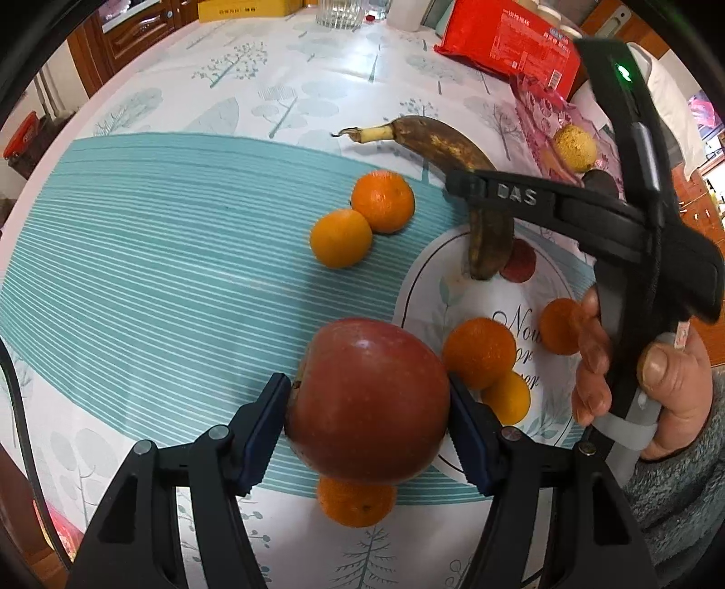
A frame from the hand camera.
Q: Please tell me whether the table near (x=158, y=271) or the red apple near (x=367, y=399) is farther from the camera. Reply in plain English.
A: In terms of distance to the camera, between the table near (x=158, y=271) and the red apple near (x=367, y=399) the larger belongs to the table.
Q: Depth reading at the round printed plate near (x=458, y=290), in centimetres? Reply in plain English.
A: Seen from the camera, the round printed plate near (x=458, y=290) lies at a depth of 18.4 centimetres.
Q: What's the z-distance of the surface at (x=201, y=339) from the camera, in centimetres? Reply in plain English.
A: The surface at (x=201, y=339) is at a depth of 14.2 centimetres.
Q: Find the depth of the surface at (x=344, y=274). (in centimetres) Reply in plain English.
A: Seen from the camera, the surface at (x=344, y=274) lies at a depth of 16.9 centimetres.
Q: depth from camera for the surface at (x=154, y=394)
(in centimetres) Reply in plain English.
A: In this image, the depth of the surface at (x=154, y=394) is roughly 12.7 centimetres.
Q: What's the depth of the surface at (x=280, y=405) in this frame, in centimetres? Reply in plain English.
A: The surface at (x=280, y=405) appears at a camera distance of 9.4 centimetres.
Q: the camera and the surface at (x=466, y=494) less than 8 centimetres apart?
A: no
